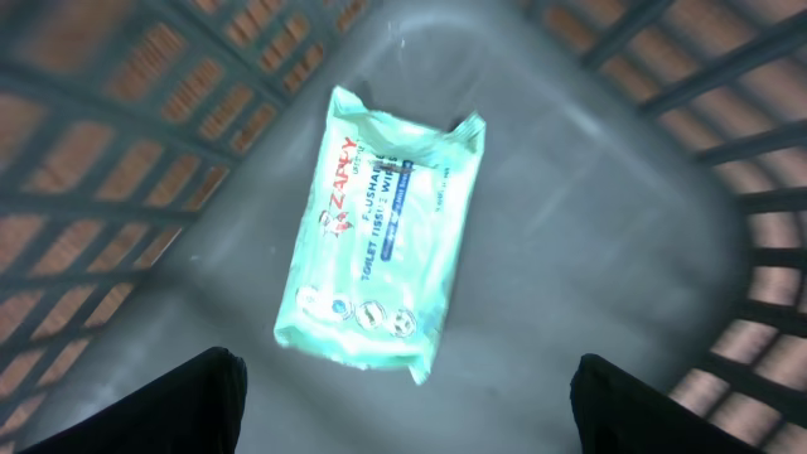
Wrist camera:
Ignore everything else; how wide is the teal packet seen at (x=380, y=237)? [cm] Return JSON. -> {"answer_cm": 7.8}
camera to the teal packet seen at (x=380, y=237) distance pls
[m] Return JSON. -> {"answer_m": 0.194}
